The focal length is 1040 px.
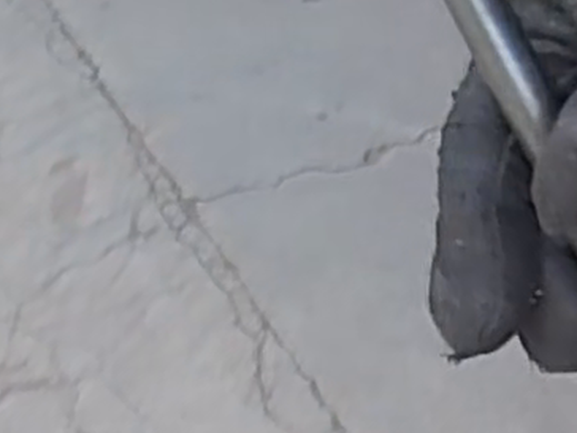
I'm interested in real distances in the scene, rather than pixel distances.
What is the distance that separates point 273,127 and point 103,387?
0.672 metres

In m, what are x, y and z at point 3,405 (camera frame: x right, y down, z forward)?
(-0.441, 0.293, 1.626)

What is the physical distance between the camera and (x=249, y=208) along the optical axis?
190.8 cm

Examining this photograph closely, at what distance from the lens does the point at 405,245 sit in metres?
1.815

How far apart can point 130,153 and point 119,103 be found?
144 millimetres

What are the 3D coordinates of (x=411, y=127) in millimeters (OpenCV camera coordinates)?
(245, -177, 2058)

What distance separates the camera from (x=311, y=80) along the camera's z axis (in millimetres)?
2166

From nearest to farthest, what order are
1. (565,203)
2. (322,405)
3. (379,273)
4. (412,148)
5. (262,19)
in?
(565,203) < (322,405) < (379,273) < (412,148) < (262,19)

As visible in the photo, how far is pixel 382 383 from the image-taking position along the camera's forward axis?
159.7 centimetres

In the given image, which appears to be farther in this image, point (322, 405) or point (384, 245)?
point (384, 245)

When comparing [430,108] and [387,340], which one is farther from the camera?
[430,108]

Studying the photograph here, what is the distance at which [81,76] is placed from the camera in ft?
7.171

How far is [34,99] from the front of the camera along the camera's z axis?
213.1cm

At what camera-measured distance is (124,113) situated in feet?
6.823

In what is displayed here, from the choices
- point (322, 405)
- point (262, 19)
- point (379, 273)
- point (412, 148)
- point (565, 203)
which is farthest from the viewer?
point (262, 19)

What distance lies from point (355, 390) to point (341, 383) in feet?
0.088

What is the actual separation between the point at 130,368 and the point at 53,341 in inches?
5.54

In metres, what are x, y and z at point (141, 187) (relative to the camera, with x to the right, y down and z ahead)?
(-0.272, -0.053, 1.943)

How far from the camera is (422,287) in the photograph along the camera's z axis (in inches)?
68.30

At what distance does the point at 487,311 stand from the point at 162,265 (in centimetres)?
156.1

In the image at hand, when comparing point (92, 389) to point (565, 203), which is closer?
point (565, 203)

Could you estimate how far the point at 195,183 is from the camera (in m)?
1.948

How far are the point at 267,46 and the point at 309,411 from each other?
101.3cm
